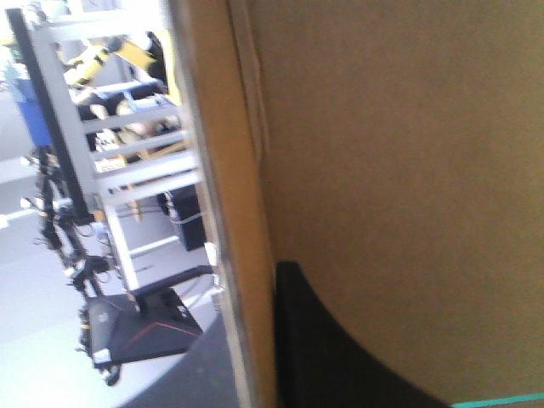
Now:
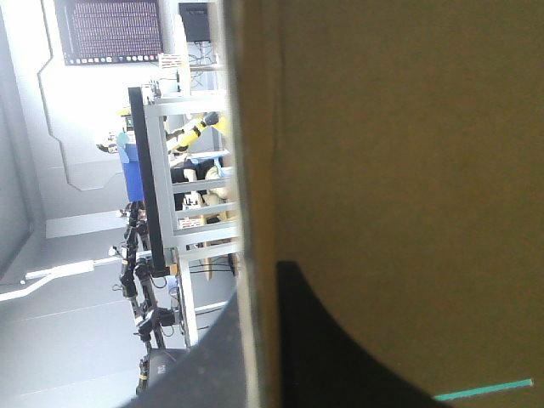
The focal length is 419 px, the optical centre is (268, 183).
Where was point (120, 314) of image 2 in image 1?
[47, 266]
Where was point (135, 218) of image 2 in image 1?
[46, 165]
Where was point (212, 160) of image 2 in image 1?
[121, 93]
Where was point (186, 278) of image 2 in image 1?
[114, 223]
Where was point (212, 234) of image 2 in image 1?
[135, 175]
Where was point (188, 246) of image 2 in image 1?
[111, 190]
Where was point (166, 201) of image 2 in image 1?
[77, 143]
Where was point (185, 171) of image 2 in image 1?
[93, 107]
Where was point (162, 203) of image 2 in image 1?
[74, 145]
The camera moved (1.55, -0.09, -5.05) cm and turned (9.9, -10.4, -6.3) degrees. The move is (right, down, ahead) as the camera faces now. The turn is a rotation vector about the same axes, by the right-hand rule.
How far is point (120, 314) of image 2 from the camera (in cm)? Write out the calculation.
Same point in image 1: (47, 266)
Lens distortion: small
Corrected for the turn = (47, 266) rotated by (-9.9, 10.4, 6.3) degrees = (118, 315)
Shift in x = 118 - 120 = -2 px, too small to triangulate
Depth by eye ≈ 311.6 cm
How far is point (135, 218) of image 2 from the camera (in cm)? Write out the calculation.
Same point in image 1: (46, 165)
Lens distortion: small
Corrected for the turn = (46, 165) rotated by (-9.9, 10.4, 6.3) degrees = (134, 218)
Shift in x = 134 - 135 = -1 px, too small to triangulate
Depth by eye ≈ 197.5 cm
